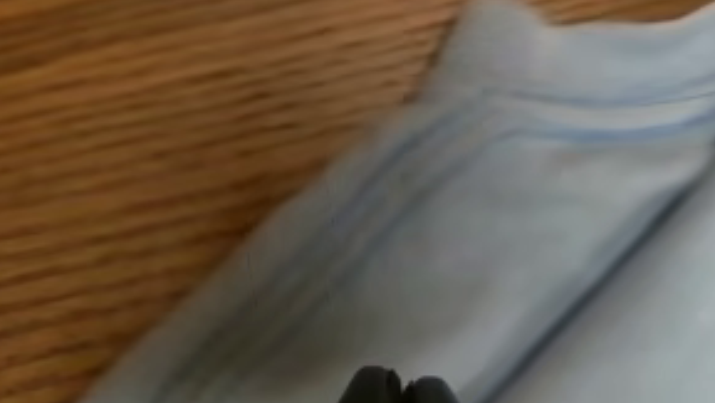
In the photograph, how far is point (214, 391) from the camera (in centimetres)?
14.6

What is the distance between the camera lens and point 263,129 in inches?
5.92

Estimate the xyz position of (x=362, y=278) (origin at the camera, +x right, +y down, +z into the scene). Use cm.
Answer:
(0.1, 1.3, 14.7)

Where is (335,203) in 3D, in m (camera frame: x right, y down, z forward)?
(-0.004, 0.000, 0.147)

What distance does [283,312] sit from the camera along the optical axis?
0.481 ft

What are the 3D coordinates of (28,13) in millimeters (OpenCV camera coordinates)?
(-61, -35, 151)

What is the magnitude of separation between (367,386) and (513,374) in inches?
2.55

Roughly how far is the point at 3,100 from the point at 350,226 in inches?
2.67

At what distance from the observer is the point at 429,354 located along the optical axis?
14.7 centimetres

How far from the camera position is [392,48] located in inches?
5.95

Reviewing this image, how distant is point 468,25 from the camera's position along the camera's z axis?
148 millimetres

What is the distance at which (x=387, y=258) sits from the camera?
5.78 inches

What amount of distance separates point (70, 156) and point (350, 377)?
0.07 metres

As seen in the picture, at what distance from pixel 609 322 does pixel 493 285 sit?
0.073ft

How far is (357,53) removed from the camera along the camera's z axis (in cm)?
15.1

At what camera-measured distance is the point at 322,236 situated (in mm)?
147

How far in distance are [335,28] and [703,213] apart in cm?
7.7

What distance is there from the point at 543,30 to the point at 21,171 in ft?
0.33
